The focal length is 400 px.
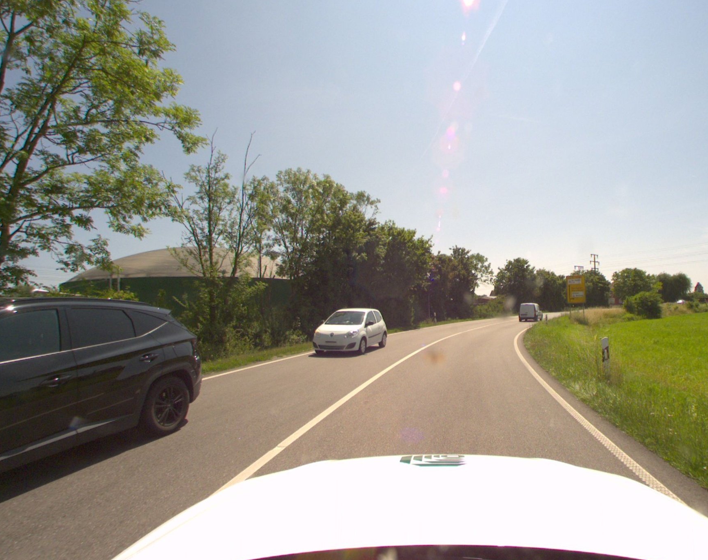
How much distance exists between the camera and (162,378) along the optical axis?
16.9 ft

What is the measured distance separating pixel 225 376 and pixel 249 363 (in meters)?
1.76

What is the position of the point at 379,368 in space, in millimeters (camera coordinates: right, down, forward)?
(681, 2150, 9712)

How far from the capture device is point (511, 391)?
671cm

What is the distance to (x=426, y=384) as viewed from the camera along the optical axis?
7575 millimetres

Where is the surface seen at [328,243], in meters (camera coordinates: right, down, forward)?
(-1.18, -1.94, 22.20)

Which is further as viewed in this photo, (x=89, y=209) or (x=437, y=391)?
(x=89, y=209)

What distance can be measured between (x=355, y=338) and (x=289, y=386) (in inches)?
193

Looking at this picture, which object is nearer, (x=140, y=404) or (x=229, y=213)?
(x=140, y=404)

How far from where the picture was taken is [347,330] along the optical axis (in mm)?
12809

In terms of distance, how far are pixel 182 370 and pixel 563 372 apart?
23.5 feet

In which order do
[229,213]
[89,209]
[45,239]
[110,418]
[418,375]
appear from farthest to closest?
1. [229,213]
2. [89,209]
3. [45,239]
4. [418,375]
5. [110,418]

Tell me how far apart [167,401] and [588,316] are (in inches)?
1564

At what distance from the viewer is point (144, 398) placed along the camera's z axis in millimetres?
4873

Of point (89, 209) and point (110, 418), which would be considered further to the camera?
point (89, 209)

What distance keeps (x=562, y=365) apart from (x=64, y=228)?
11.0 metres

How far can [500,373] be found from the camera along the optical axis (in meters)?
8.52

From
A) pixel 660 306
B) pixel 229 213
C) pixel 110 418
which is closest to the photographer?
pixel 110 418

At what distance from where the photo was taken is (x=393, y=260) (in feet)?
88.5

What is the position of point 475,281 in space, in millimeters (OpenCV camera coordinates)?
(15481, 168, 48040)

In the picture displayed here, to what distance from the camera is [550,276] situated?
216 feet

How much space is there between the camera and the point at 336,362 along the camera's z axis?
1117 cm

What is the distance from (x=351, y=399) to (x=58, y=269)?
7402mm
